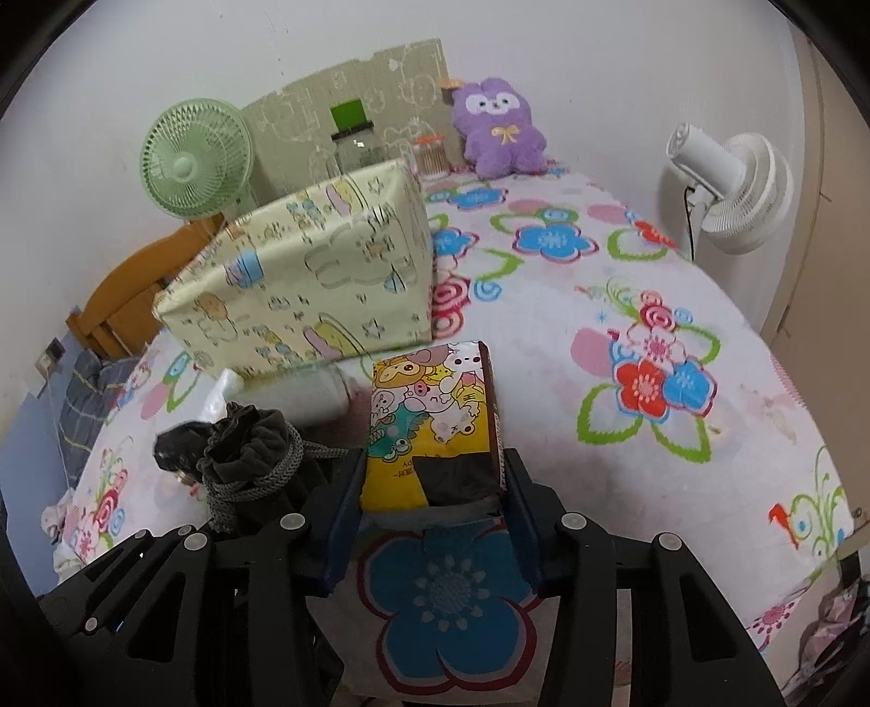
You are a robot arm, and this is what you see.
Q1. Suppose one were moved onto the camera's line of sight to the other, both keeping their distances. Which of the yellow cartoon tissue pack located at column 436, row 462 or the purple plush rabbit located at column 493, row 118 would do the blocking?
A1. the yellow cartoon tissue pack

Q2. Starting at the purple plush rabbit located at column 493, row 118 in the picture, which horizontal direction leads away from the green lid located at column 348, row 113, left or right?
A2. right

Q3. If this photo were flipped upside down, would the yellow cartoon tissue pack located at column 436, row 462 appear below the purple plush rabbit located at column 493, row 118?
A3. no

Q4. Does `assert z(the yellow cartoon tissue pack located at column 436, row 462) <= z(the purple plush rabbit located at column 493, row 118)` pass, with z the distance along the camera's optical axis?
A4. yes

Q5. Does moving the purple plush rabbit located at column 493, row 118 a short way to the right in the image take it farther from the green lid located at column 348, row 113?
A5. yes

